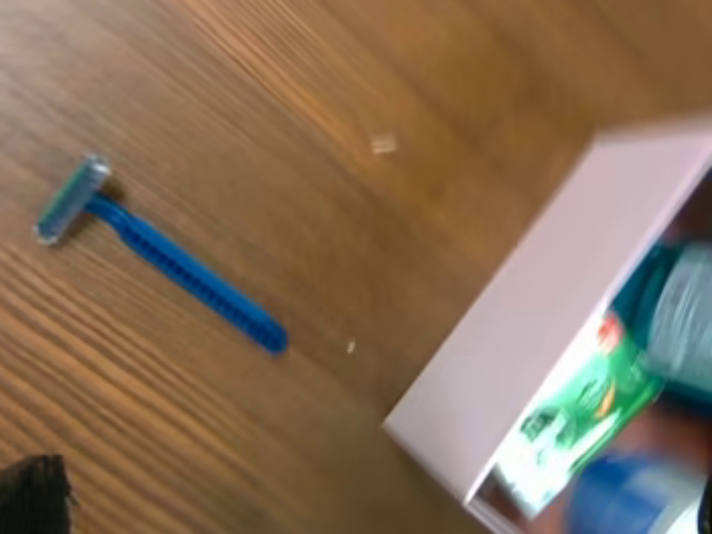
(1) How far back from the lens is the spot at column 702, row 147? Use millimetres. Return JSON.
Solution: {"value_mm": 266}
(2) What's the depth of the spot at column 664, row 68 in this frame? Use millimetres. Return JSON.
Solution: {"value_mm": 364}
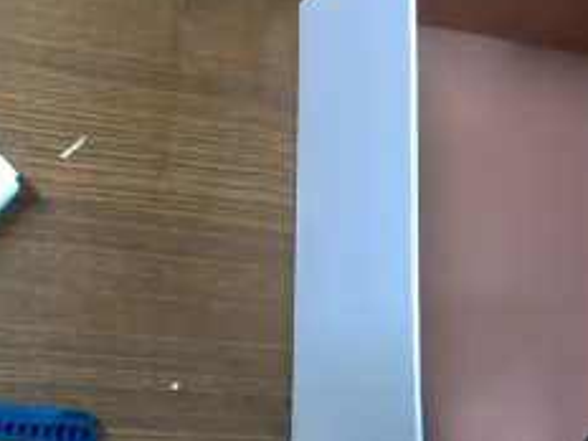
(3) How far back from the lens is the spot at column 391, row 351? Use millimetres. Return JSON.
Solution: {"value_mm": 256}
(4) What's the depth of the spot at column 264, row 209 in this frame? Use millimetres. Return JSON.
Solution: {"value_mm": 334}
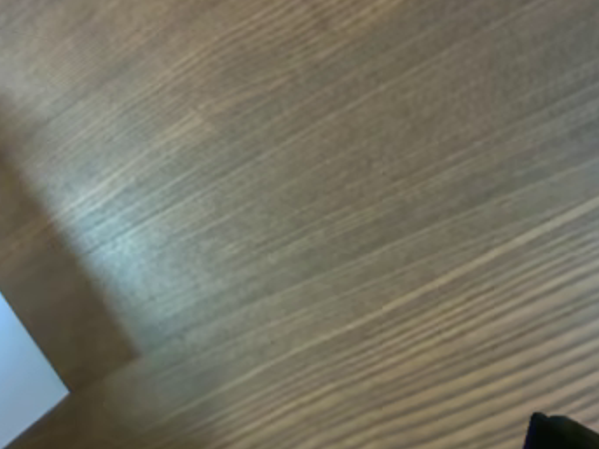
(5) How far back from the lens is the spot at column 339, row 214? Use millimetres. Return JSON.
Solution: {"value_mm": 281}
(6) What's the depth of the spot at column 82, row 75 in this frame? Use millimetres. Return JSON.
Solution: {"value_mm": 291}
